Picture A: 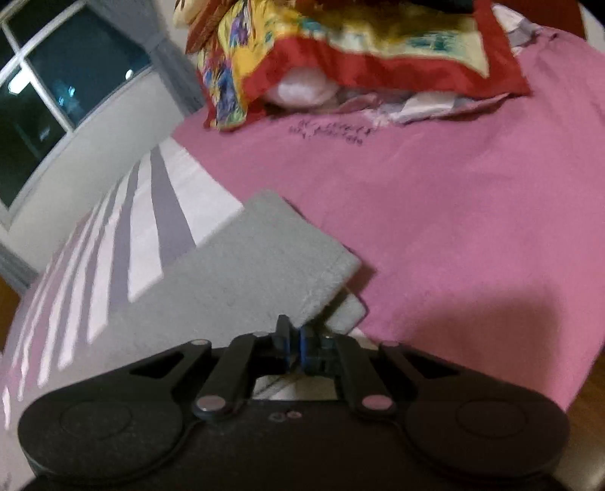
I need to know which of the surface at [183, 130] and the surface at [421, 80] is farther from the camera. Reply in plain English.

I think the surface at [183, 130].

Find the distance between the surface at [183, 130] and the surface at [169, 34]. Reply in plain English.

It comes to 116.5 cm.

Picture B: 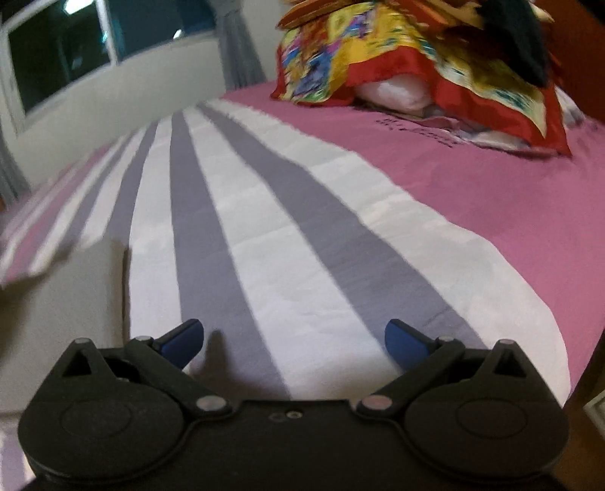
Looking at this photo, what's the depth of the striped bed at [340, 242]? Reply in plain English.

It's roughly 19.4 cm from the lens.

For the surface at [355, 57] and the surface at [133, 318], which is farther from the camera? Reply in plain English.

My answer is the surface at [355, 57].

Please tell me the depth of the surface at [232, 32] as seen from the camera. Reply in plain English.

The surface at [232, 32] sits about 136.4 cm away.

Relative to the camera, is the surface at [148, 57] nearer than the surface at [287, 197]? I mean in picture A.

No.

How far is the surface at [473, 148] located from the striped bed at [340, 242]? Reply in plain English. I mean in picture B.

~26.6 cm

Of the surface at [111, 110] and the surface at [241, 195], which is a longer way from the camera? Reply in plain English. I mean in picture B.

the surface at [111, 110]

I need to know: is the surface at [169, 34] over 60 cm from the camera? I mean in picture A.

Yes.

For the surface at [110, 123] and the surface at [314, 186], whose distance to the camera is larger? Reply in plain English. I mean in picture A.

The surface at [110, 123], it's more distant.

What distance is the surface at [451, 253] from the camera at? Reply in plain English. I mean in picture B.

It's about 16.7 cm away.

